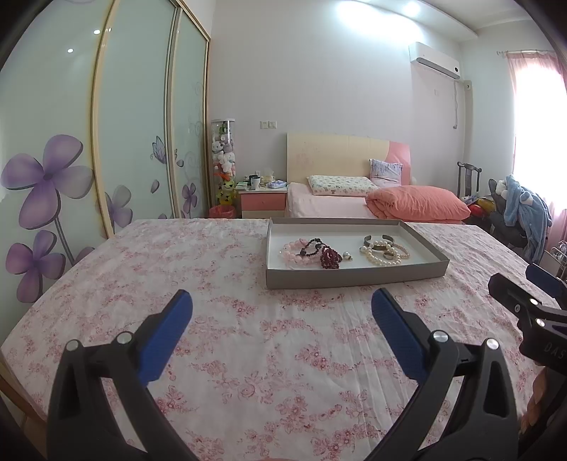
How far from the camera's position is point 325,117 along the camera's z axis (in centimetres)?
209.6

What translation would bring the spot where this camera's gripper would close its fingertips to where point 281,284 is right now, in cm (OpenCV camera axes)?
(-0.2, 4.0, 17.2)

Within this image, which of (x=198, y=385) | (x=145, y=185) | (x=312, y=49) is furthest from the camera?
(x=312, y=49)

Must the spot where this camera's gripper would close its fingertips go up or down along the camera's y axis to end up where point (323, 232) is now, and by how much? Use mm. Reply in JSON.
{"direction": "up", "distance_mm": 32}

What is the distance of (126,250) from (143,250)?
0.044m

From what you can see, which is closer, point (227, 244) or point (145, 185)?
point (227, 244)

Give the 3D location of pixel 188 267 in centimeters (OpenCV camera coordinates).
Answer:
(-16.5, 6.3, 35.2)

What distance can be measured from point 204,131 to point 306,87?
46.92 inches

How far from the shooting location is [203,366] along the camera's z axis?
18.1 cm

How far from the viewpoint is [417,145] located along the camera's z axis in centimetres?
219.8

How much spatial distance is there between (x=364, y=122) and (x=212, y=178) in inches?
72.24

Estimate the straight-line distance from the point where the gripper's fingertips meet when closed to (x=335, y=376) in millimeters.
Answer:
128

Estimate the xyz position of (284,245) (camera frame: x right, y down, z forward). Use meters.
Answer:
(0.004, 0.027, 0.406)

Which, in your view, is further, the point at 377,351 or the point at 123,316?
the point at 123,316

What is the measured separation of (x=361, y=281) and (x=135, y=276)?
1.228 feet

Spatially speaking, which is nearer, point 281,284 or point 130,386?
point 130,386

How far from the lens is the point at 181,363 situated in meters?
0.181

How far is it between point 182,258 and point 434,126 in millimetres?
3117

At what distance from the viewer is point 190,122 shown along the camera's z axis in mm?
1666

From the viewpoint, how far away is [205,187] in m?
2.234

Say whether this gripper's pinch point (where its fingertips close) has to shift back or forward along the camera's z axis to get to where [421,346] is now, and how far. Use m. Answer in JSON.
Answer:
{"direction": "back", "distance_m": 0.071}

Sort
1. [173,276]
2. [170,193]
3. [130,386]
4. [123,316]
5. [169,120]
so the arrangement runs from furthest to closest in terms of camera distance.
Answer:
[170,193] → [169,120] → [173,276] → [123,316] → [130,386]

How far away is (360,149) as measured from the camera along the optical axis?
216.6cm

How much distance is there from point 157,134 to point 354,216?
148.5 centimetres

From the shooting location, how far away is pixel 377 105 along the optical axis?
2027mm

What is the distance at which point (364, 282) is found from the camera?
0.305 m

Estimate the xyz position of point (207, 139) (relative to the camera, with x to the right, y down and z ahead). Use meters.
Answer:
(-0.818, -0.993, 2.123)
